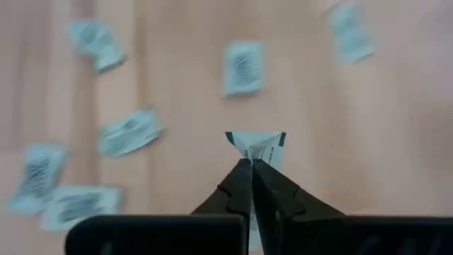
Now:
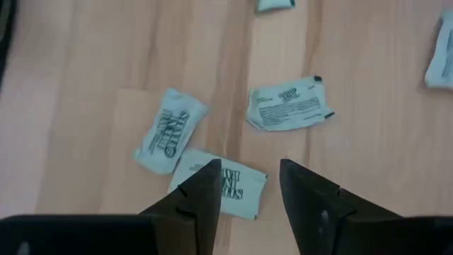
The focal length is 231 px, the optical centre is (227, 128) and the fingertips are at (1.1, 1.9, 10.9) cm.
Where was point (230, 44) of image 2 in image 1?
[81, 99]
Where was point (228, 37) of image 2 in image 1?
[79, 94]
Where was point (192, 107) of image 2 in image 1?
[53, 152]
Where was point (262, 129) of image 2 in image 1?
[114, 155]
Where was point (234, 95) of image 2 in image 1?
[88, 137]
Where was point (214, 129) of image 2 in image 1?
[76, 166]
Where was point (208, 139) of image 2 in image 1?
[73, 174]
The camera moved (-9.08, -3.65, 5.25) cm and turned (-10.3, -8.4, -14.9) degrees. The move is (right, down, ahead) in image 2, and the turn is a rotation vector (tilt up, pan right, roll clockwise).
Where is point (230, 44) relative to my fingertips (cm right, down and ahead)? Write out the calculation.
Same point in image 1: (81, 99)
Lens distortion: small
With the camera's turn undone = (81, 99) rotated by (10.3, 8.4, 14.9) degrees = (135, 28)
Shift in x = 135 - 230 = -95 px
Pixels from centre = 135 - 227 = -92 px
Depth = (focal length * move right - pixels from centre * move ahead) / shift = (231 * (-9.08) - (-92) * 5.25) / (-95) = (-2097.48 - (-483)) / (-95) = -1614.48 / (-95) = 17.0 cm
Right of the camera = (x - centre x) * depth / focal length = (230 - 227) * 17.0 / 231 = 0.2 cm
Down from the camera = (y - centre y) * depth / focal length = (44 - 128) * 17.0 / 231 = -6.2 cm
From the fingertips = (right, down, depth) - fingertips = (0.2, -6.2, 17.0) - (1.1, 1.9, 10.9) = (-0.9, -8.1, 6.1) cm
Would closing now pinch that exact spot? no
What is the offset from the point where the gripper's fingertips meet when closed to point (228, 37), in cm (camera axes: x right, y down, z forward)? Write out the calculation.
Same point in image 1: (79, 94)
Lens distortion: small
With the camera's turn undone = (79, 94) rotated by (10.3, 8.4, 14.9) degrees = (134, 22)
Shift in x = 134 - 228 = -94 px
Pixels from centre = 134 - 227 = -93 px
Depth = (focal length * move right - pixels from centre * move ahead) / shift = (231 * (-9.08) - (-93) * 5.25) / (-94) = (-2097.48 - (-488.25)) / (-94) = -1609.23 / (-94) = 17.1 cm
Right of the camera = (x - centre x) * depth / focal length = (228 - 227) * 17.1 / 231 = 0.1 cm
Down from the camera = (y - centre y) * depth / focal length = (37 - 128) * 17.1 / 231 = -6.7 cm
From the fingertips = (right, down, depth) - fingertips = (0.1, -6.7, 17.1) - (1.1, 1.9, 10.9) = (-1.0, -8.6, 6.2) cm
Would closing now pinch that exact spot? no
